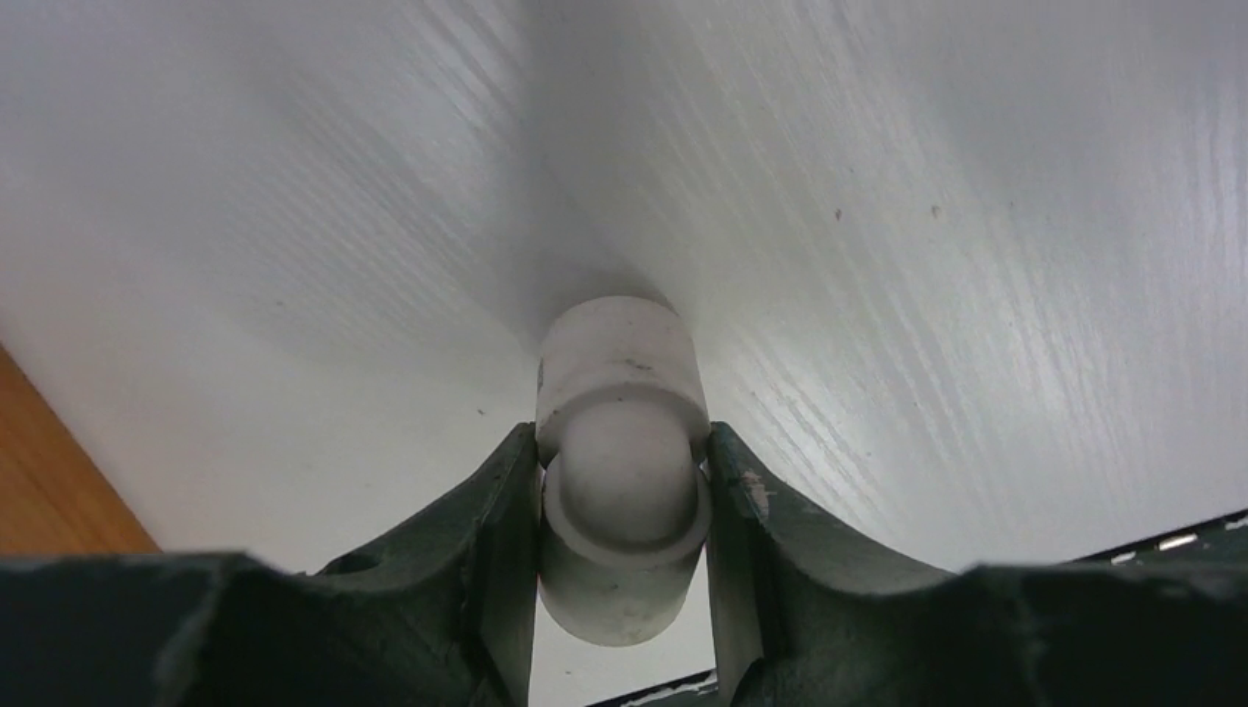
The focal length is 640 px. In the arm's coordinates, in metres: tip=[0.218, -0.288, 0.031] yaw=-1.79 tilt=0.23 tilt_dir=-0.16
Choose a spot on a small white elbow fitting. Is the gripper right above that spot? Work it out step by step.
Small white elbow fitting: pixel (621, 401)
Where the gripper would land: (625, 434)
Offset right in the image ≈ 0.000 m
Offset up in the image ≈ 0.023 m
Image right, in the arm's axes = (cos(yaw), sin(yaw)) = (cos(-1.79), sin(-1.79)) = (-0.217, -0.976)
Image up, in the arm's axes = (-sin(yaw), cos(yaw)) = (0.976, -0.217)
Move = offset right × image right + offset up × image up = 0.000 × (-0.217, -0.976) + 0.023 × (0.976, -0.217) = (0.022, -0.005) m
New position = tip + move = (0.218, -0.288) + (0.022, -0.005) = (0.240, -0.293) m
Distance to move = √(0.022² + (-0.005)²) = 0.023 m
Lined up (within 0.02 m)? 0.023 ≥ 0.02, so no
